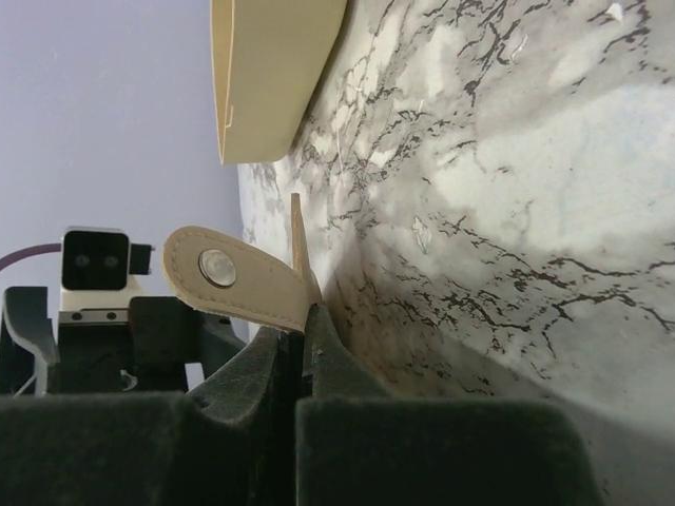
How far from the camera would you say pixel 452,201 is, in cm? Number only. 11.3
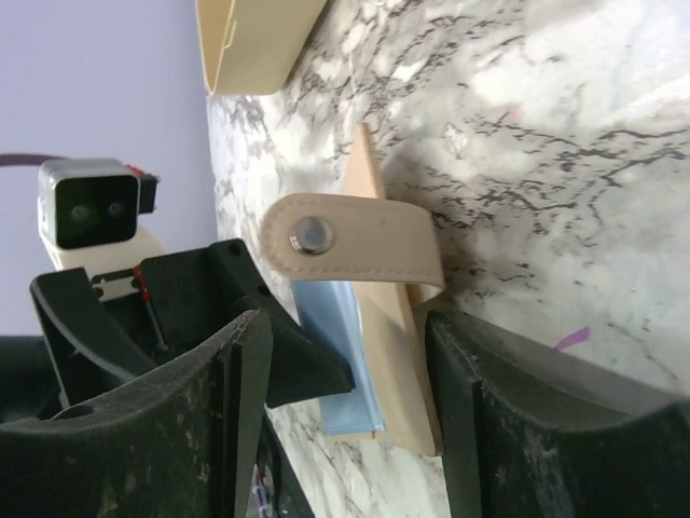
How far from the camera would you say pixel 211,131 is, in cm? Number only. 64.6
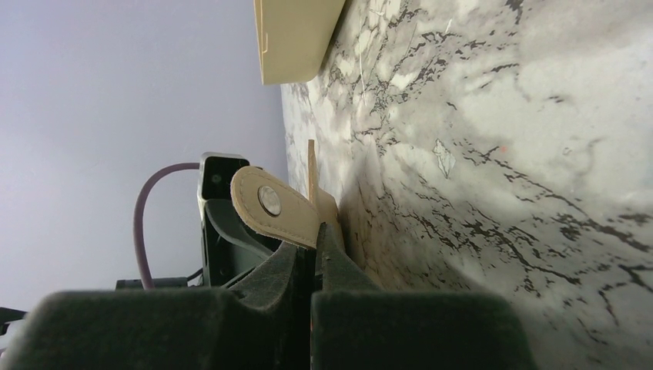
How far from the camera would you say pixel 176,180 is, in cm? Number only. 72.0
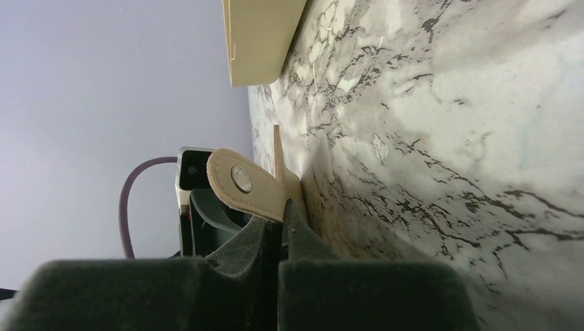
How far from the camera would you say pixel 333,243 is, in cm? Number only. 16.9
